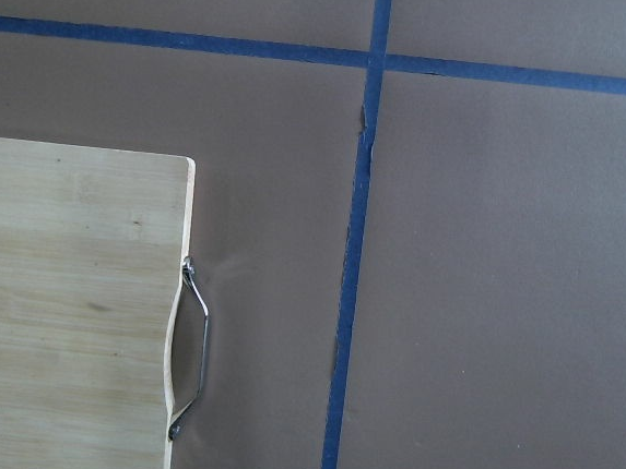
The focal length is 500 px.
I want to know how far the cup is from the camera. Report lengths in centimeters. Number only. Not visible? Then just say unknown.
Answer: unknown
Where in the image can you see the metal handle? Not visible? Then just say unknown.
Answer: column 204, row 347
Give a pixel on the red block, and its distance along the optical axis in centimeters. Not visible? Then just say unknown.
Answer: unknown
